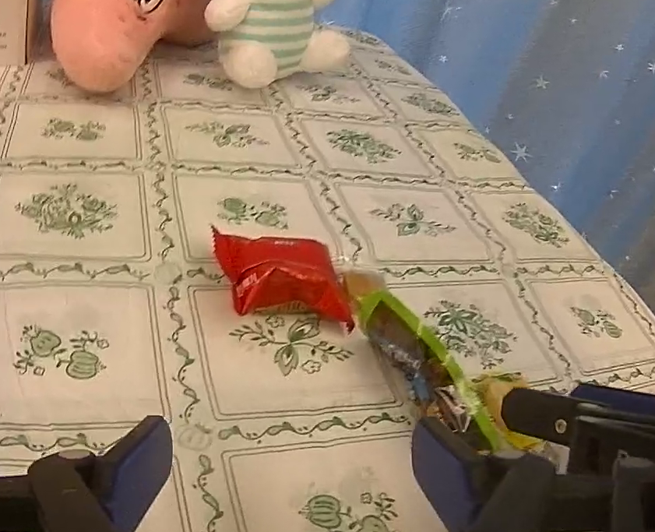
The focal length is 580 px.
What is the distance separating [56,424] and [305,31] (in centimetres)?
35.5

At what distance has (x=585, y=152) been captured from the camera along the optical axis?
808 mm

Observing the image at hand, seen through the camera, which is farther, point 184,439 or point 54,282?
point 54,282

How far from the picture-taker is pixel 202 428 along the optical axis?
0.688 feet

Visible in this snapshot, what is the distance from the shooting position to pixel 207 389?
0.733ft

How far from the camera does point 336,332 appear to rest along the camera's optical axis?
0.882 ft

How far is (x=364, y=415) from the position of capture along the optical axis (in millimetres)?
236

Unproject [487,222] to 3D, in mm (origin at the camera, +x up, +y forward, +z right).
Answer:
(29, 377, 106)

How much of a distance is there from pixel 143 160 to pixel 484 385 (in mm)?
224

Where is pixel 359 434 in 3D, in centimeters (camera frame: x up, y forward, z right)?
(-6.8, 22.8, 1.3)

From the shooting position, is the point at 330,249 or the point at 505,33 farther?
the point at 505,33

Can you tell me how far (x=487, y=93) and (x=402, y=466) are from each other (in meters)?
0.678

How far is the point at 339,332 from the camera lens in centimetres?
26.9

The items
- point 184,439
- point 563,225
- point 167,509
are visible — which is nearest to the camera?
point 167,509

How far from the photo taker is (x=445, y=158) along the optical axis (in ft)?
1.415

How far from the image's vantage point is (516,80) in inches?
30.14

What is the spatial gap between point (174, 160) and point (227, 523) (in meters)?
0.219

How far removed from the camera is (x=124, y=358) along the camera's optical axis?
0.222m

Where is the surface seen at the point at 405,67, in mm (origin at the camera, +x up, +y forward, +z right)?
(209, 585, 83)

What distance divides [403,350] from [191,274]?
105 mm

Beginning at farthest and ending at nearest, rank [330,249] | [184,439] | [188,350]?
[330,249], [188,350], [184,439]

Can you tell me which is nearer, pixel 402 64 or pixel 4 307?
pixel 4 307

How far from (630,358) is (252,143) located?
0.275m
